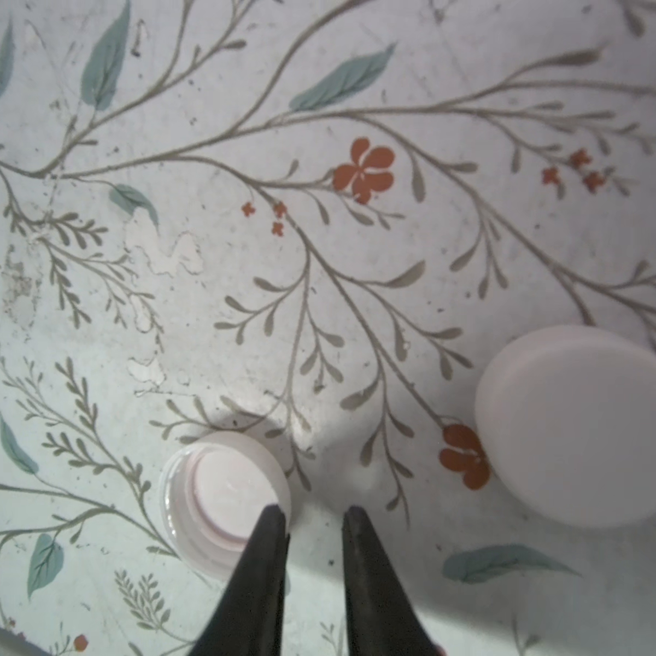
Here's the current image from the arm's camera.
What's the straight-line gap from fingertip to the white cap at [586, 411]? 6.8 centimetres
